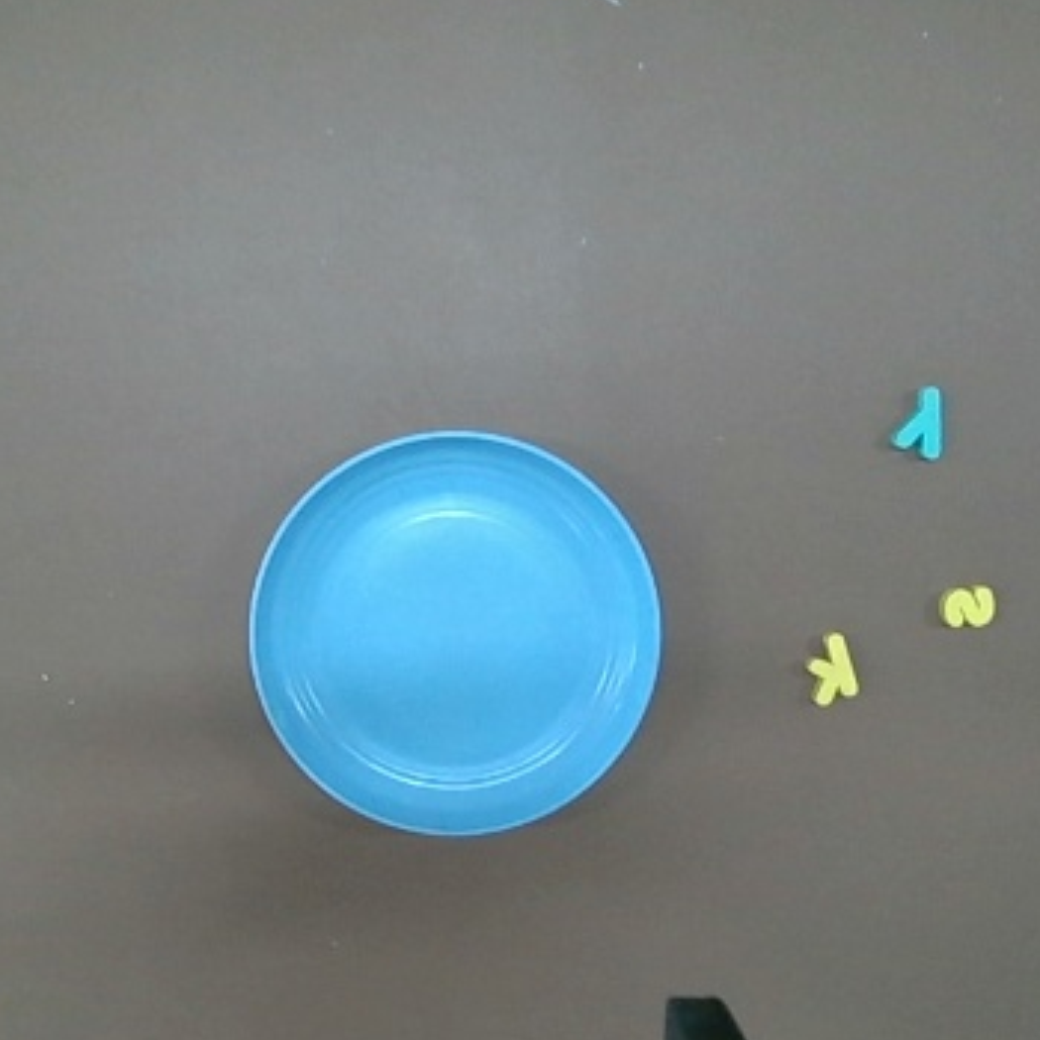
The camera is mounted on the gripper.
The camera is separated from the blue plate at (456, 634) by 571 mm.
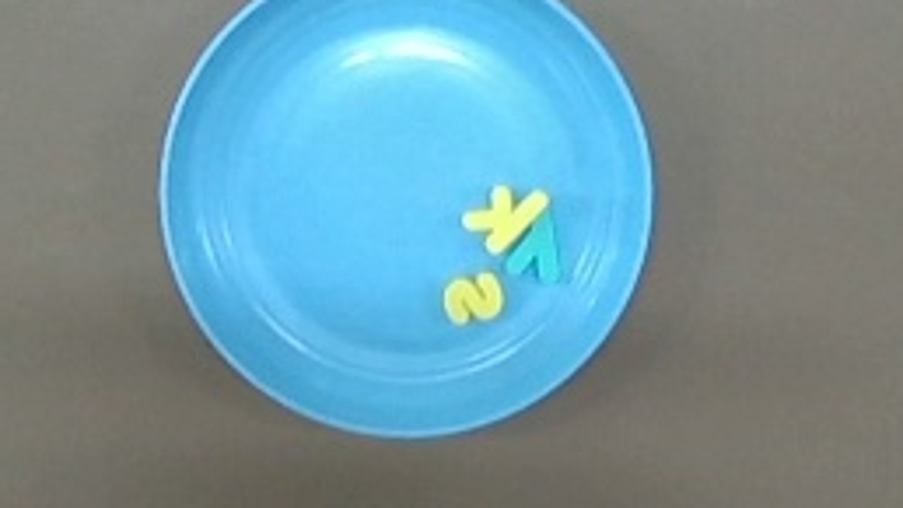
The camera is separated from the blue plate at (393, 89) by 559 mm.
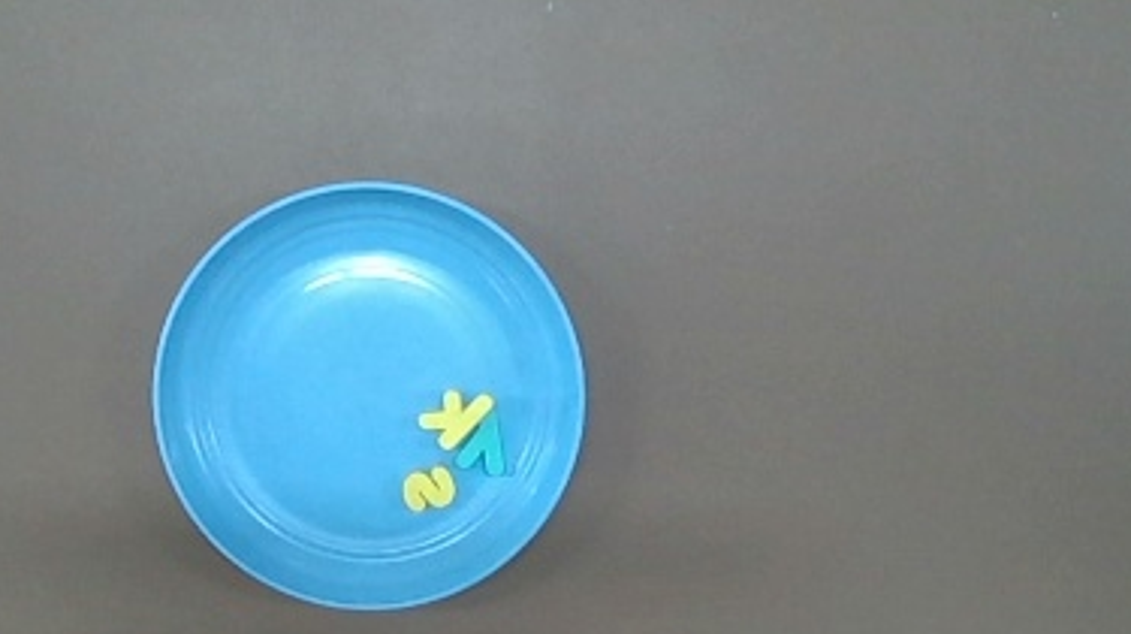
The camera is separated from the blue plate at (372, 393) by 552 mm.
